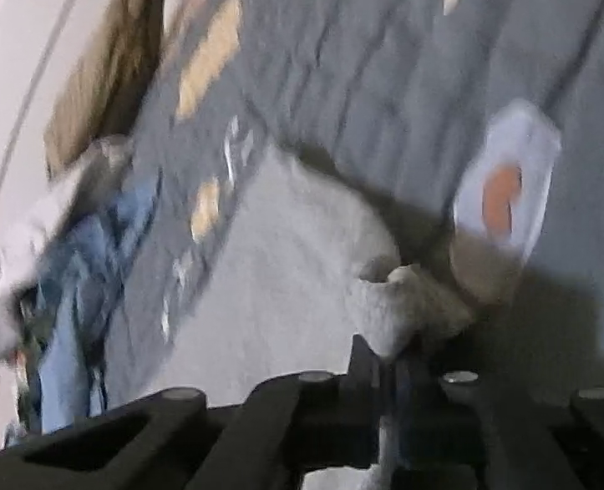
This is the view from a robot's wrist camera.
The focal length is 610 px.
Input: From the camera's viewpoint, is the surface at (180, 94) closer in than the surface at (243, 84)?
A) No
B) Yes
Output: A) No
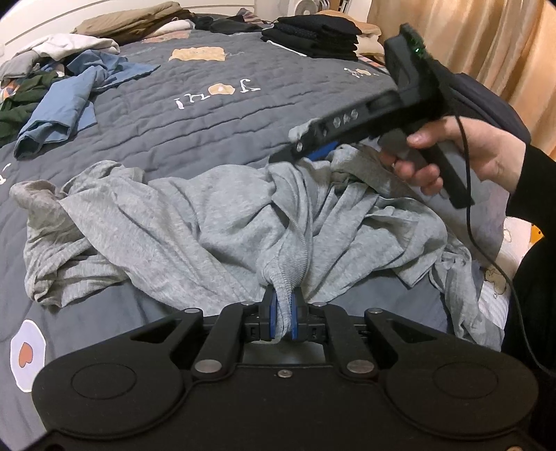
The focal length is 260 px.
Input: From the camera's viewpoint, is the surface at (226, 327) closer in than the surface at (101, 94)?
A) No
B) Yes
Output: B) Yes
